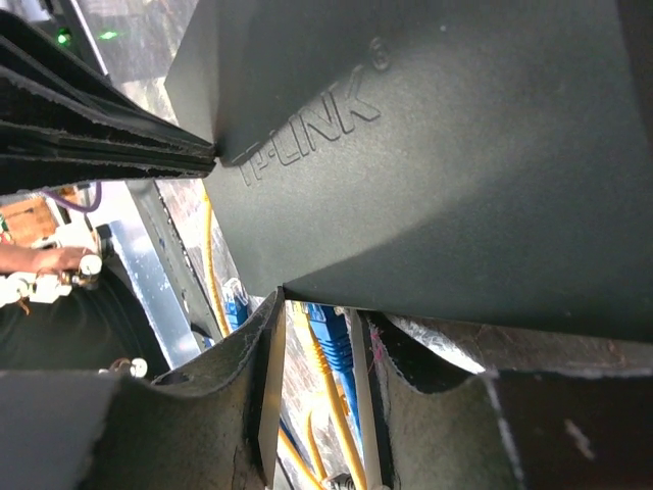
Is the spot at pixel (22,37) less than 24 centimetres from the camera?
Yes

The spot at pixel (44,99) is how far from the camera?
10.0 centimetres

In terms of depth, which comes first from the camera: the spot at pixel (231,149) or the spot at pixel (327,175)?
The spot at pixel (327,175)

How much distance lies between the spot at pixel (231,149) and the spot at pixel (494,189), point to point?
10.0 centimetres

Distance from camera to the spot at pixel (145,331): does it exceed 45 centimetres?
Yes

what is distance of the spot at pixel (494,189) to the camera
6.4 centimetres

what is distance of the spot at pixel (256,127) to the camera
11.9 centimetres

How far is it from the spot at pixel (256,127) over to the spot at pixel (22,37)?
8.5 centimetres

